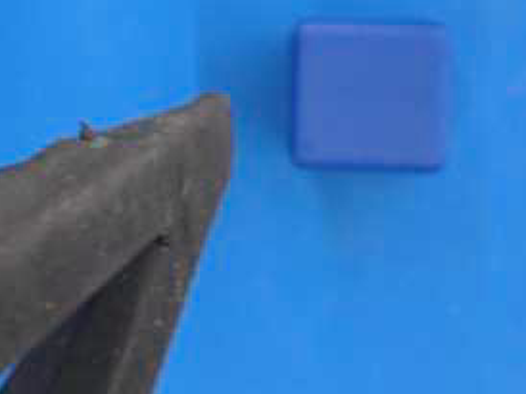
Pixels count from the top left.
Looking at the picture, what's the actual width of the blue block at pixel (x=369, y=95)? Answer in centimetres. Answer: 3.8 centimetres
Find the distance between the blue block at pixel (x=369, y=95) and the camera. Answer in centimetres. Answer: 29.8 centimetres
